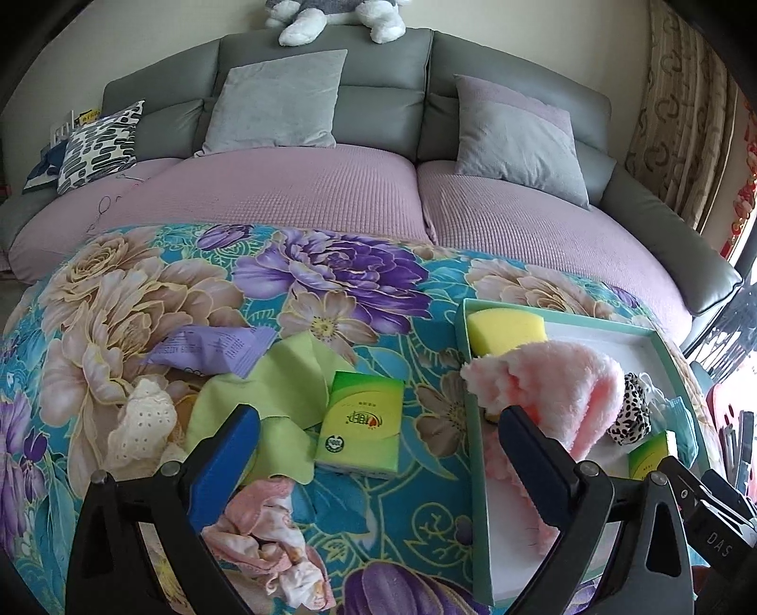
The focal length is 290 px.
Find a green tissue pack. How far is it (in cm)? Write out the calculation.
Location: (362, 428)
Endpoints: (323, 417), (400, 430)
Apparent size = √((400 − 323)² + (430 − 417)²) = 78 px
Actual size ≈ 4.6 cm
Depth = focal length × actual size ÷ apparent size = 290 × 4.6 ÷ 78 = 17.1 cm
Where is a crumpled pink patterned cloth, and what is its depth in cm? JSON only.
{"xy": [270, 530], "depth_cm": 10.8}
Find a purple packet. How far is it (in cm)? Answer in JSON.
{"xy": [213, 353], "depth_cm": 16.9}
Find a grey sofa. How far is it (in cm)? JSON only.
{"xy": [379, 95], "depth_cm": 68.5}
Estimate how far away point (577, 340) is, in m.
0.252
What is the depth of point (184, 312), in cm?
23.1
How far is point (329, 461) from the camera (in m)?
0.147
